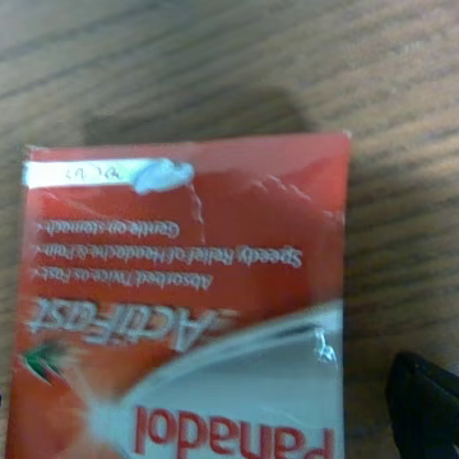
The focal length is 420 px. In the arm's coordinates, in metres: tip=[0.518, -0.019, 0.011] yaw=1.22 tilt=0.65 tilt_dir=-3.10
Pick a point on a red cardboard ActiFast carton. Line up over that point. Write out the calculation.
Red cardboard ActiFast carton: pixel (177, 358)
Where the gripper would land: (179, 376)
Gap right in the image ≈ 0.004 m
Gap up in the image ≈ 0.007 m
Image right, in the arm's axes = (cos(yaw), sin(yaw)) = (cos(1.22), sin(1.22)) = (0.344, 0.939)
Image up, in the arm's axes = (-sin(yaw), cos(yaw)) = (-0.939, 0.344)
Move = gap right × image right + gap up × image up = 0.004 × (0.344, 0.939) + 0.007 × (-0.939, 0.344) = (-0.005, 0.006) m
New position = tip + move = (0.518, -0.019) + (-0.005, 0.006) = (0.513, -0.013) m
Length of the move = √((-0.005)² + 0.006²) = 0.008 m
Lined up before moving (within 0.02 m)? 0.008 < 0.02, so yes
